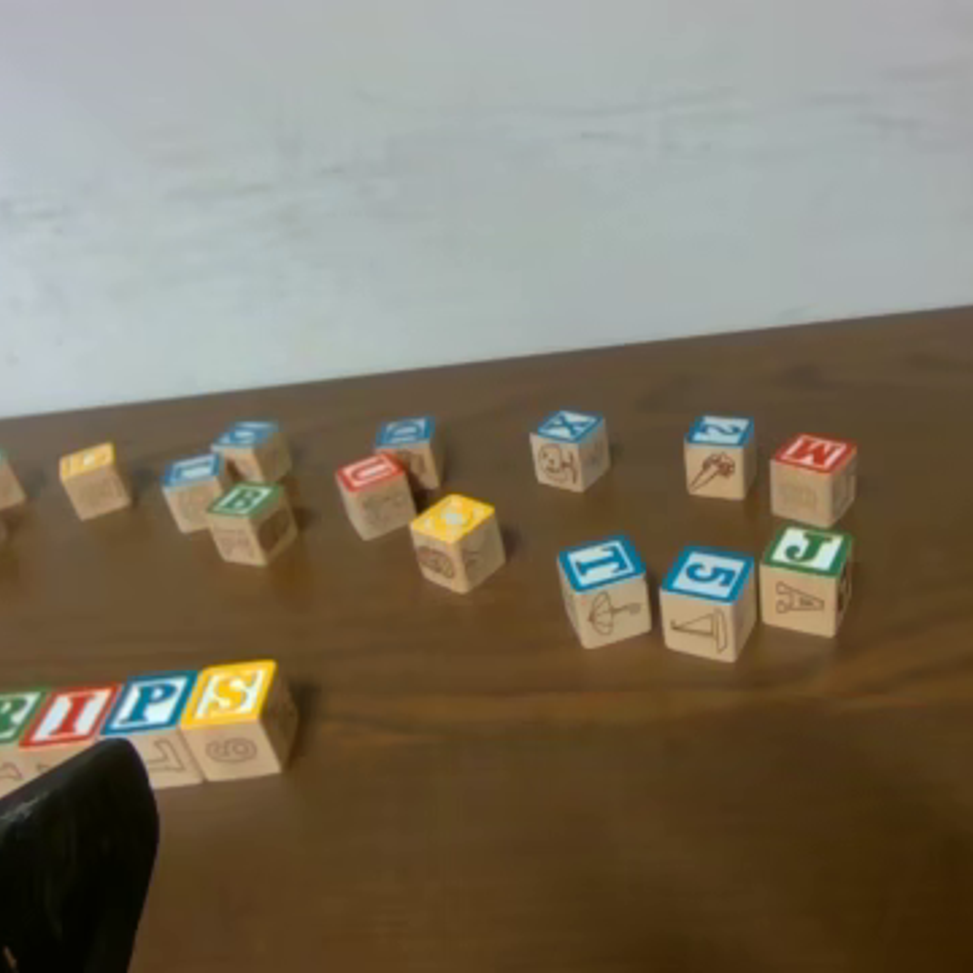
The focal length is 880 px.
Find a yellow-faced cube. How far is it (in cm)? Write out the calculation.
Pixel: (458, 539)
Edge pixels: (418, 563), (496, 524)
Span in the image = √((496 - 418)² + (563 - 524)²) = 87 px
Actual span ≈ 4.1 cm
Distance = focal length × actual span / span in the image = 880 × 4.1 / 87 = 41.5 cm
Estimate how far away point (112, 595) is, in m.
0.438
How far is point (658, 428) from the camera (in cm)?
50.7
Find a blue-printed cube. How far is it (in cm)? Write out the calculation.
Pixel: (601, 577)
Edge pixels: (593, 545), (618, 639)
Span in the image = √((618 - 593)² + (639 - 545)²) = 97 px
Actual span ≈ 3.9 cm
Distance = focal length × actual span / span in the image = 880 × 3.9 / 97 = 35.4 cm
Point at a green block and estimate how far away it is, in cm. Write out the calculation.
Pixel: (806, 550)
Edge pixels: (771, 544), (848, 557)
Span in the image = √((848 - 771)² + (557 - 544)²) = 78 px
Actual span ≈ 3.0 cm
Distance = focal length × actual span / span in the image = 880 × 3.0 / 78 = 33.8 cm
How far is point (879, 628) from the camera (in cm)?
34.3
